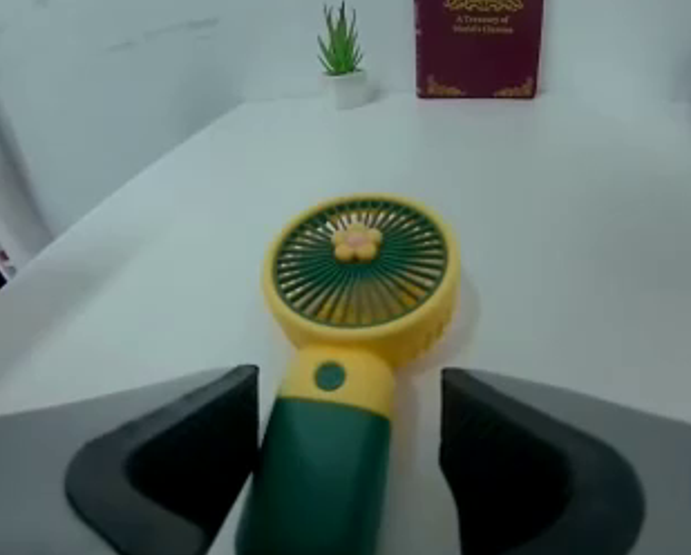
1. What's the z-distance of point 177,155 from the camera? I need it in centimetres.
34.5 cm
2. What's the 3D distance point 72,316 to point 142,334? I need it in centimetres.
5.9 cm
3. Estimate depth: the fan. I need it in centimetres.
12.5 cm
